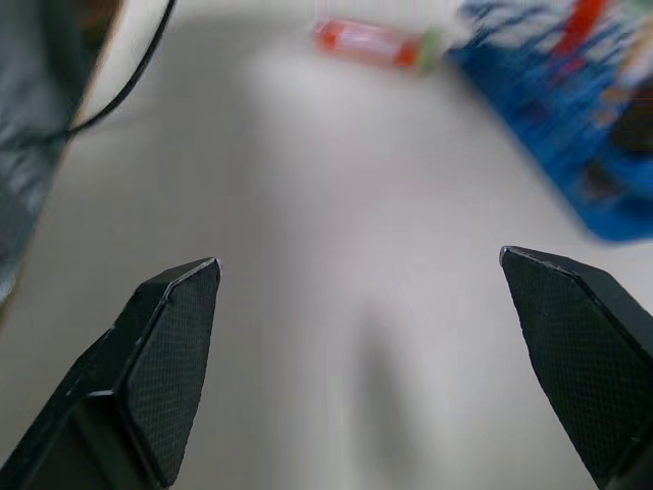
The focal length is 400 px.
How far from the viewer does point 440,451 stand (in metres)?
0.155

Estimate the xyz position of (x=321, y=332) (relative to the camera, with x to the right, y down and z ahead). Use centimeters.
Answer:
(0.0, 4.0, 18.6)

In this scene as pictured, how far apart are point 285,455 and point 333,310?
2.61 inches

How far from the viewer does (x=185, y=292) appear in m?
0.078

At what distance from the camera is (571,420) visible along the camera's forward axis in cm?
7.4

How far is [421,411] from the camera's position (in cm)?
16.5

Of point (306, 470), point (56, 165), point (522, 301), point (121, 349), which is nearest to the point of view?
point (121, 349)

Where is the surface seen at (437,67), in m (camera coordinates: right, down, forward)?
(0.102, -0.157, 0.356)

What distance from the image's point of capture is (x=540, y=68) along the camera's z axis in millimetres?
291

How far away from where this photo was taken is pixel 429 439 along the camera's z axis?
0.158m

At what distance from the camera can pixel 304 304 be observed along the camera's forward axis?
0.194m

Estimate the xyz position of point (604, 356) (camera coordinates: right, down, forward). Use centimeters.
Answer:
(4.6, 1.8, 6.5)

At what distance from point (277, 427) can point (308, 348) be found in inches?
1.40

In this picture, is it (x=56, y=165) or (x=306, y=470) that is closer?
(x=306, y=470)

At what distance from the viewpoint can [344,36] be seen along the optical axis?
349mm

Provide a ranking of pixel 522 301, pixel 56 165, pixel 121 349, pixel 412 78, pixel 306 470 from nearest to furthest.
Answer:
pixel 121 349 → pixel 522 301 → pixel 306 470 → pixel 56 165 → pixel 412 78

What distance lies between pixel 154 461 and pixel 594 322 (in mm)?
75

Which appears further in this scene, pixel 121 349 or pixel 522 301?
pixel 522 301

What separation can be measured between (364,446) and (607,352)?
115mm

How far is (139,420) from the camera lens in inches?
2.34

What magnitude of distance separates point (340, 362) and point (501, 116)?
0.792ft

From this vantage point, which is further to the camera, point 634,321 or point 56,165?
point 56,165

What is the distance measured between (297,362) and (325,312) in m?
0.028
